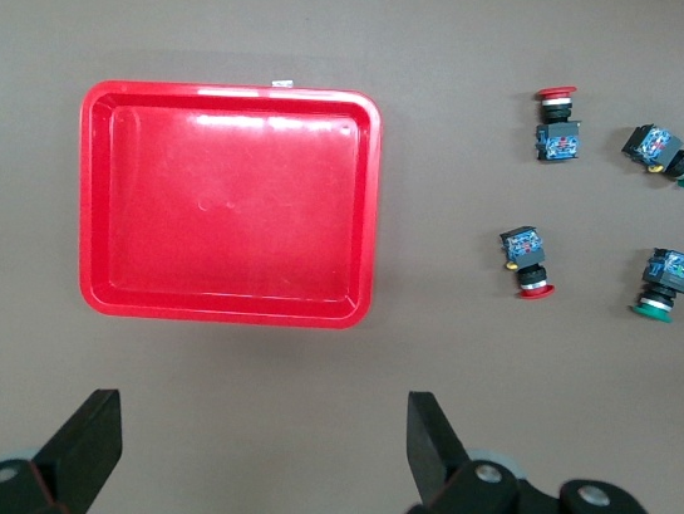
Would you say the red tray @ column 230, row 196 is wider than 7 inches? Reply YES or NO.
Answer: YES
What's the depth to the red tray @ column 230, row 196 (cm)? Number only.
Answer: 56.5
